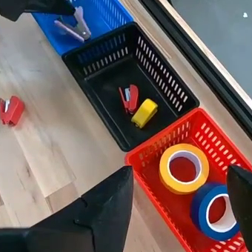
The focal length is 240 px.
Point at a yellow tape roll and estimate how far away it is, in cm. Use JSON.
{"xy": [183, 167], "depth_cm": 31.9}
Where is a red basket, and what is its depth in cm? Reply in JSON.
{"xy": [164, 141], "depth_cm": 29.4}
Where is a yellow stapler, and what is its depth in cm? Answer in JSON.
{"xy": [144, 111], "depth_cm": 32.2}
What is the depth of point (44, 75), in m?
0.363
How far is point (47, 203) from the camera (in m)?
0.297
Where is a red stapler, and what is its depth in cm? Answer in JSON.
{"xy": [129, 96], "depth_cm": 33.9}
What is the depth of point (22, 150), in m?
0.320
